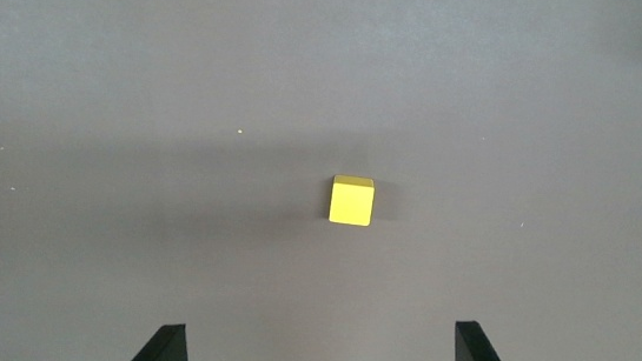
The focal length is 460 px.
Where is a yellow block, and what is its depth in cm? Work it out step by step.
Location: (352, 198)
Edge pixels: (331, 197), (372, 203)
Size in the image = √((372 − 331)² + (203 − 197)²) = 41 px
Real size ≈ 4.9 cm
Depth = focal length × real size ÷ size in the image = 460 × 4.9 ÷ 41 = 55.0 cm
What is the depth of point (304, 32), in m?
0.56
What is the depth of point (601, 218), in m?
0.60
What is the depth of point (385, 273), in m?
0.62
